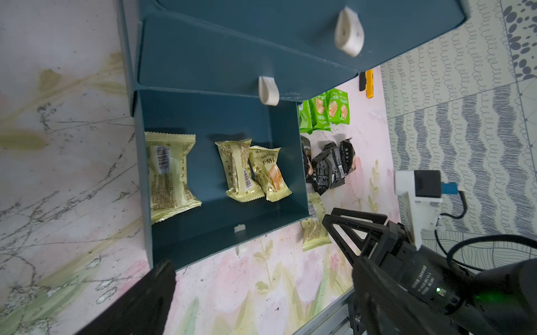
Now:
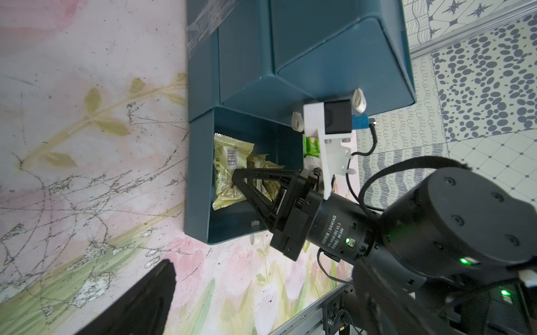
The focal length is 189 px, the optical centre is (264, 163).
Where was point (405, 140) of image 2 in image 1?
[452, 89]
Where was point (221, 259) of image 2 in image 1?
[205, 274]
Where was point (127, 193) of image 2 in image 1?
[57, 220]
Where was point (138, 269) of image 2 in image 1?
[87, 307]
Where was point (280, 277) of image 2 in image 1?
[288, 280]
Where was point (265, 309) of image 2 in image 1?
[271, 319]
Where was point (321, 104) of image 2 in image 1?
moved
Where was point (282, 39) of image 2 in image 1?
out of view
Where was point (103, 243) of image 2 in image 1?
[31, 286]
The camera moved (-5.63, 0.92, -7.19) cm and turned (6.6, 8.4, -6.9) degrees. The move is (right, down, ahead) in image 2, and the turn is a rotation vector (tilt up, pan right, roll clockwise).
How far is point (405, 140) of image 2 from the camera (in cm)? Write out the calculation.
In image 1: (452, 89)
Lens distortion: small
Without the rotation = (452, 89) rotated by (-6.6, -8.4, 6.9) degrees = (404, 138)
Shift in y = 138 − 140 = -2 px, too small to triangulate
Depth ≈ 71.1 cm
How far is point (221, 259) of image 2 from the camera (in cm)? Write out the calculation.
In image 1: (205, 274)
Lens distortion: small, but non-square pixels can throw off triangulation
Depth ≈ 26.6 cm
